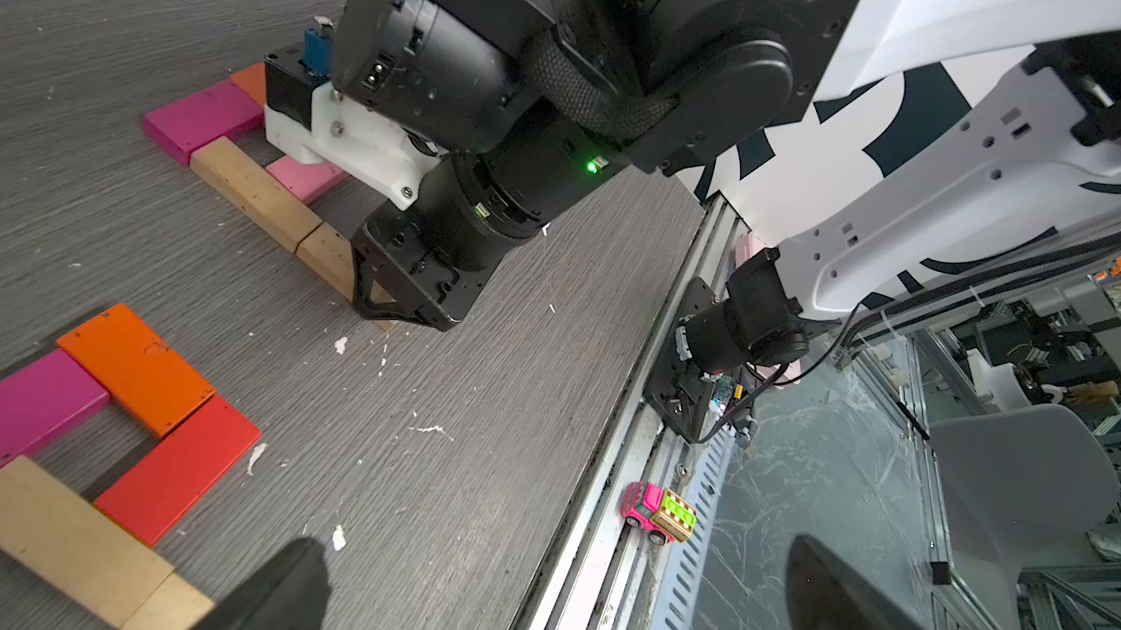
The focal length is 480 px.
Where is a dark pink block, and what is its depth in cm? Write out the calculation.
Pixel: (215, 113)
Endpoints: (158, 144), (249, 96)
Size in pixels = sqrt((249 - 158)^2 + (144 - 96)^2) = 103 px
True size: about 6.2 cm
Depth = focal length * true size / size in pixels = 480 * 6.2 / 103 = 28.9 cm
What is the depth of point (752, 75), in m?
0.149
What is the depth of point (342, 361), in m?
0.302
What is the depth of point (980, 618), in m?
0.616
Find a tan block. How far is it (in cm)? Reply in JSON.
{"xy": [40, 522], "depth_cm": 19.0}
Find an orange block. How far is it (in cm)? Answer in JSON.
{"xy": [154, 383], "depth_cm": 23.0}
